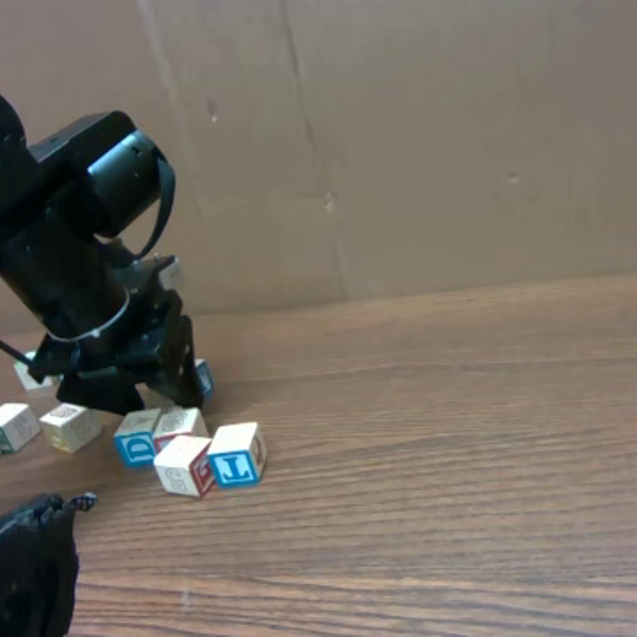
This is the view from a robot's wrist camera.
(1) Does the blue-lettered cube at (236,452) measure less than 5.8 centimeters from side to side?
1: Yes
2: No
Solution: 1: Yes
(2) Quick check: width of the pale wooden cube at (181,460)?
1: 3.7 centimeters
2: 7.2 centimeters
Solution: 1: 3.7 centimeters
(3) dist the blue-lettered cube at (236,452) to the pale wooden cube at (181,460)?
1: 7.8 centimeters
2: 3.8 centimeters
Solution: 2: 3.8 centimeters
